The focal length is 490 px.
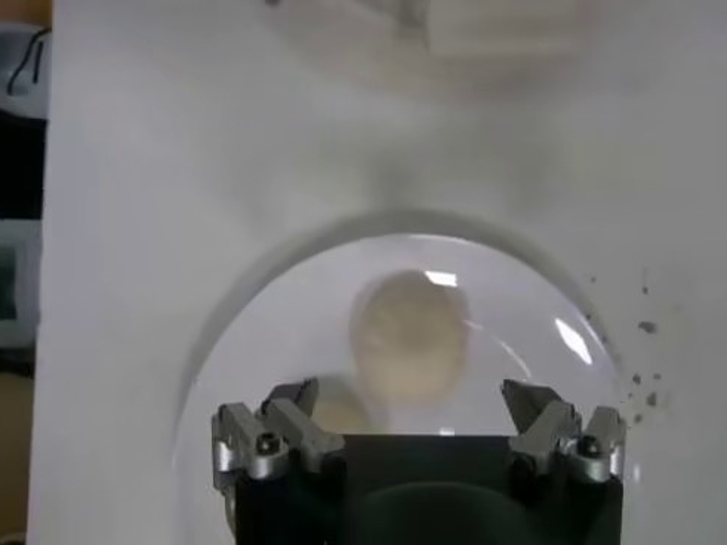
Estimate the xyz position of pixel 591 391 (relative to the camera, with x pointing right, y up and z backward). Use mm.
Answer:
(164, -86, -342)

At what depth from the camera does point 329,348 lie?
0.34m

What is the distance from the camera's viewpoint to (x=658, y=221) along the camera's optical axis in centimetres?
36.6

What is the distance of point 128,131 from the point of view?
14.05 inches

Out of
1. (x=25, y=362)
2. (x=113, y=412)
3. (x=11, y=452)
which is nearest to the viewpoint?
(x=113, y=412)

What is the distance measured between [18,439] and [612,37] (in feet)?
4.27

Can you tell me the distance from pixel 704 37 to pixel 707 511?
37.1cm

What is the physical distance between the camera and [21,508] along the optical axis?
42.32 inches

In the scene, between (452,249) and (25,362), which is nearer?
(452,249)

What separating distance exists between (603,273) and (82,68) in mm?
409

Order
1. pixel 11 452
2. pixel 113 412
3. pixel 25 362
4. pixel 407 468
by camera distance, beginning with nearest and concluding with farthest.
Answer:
pixel 407 468, pixel 113 412, pixel 25 362, pixel 11 452

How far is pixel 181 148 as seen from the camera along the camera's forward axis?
14.02 inches

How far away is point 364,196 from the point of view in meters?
0.36

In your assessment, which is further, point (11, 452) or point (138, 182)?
point (11, 452)

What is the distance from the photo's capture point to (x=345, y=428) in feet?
1.08

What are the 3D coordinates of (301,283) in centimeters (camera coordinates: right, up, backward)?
(-4.1, -0.8, -33.2)

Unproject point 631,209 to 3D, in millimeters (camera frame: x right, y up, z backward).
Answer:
(206, 48, -366)

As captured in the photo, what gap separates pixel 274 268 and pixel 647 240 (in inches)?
11.05

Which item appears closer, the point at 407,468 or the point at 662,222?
the point at 407,468

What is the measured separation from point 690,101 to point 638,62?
52mm

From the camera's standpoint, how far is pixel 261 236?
0.35 metres

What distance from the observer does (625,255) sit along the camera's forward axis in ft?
1.18

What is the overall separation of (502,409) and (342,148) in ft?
0.72
